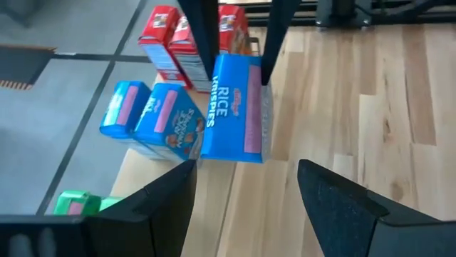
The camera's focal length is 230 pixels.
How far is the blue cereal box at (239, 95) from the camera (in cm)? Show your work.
True size ≈ 6.5 cm
Edge pixels: (234, 160), (243, 56)
Size in pixels = √((243 − 234)² + (160 − 56)²) = 104 px
Depth = focal length × true size ÷ size in pixels = 230 × 6.5 ÷ 104 = 14.4 cm
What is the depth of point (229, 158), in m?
0.146
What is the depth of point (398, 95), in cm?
48.5
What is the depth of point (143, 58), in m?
1.977
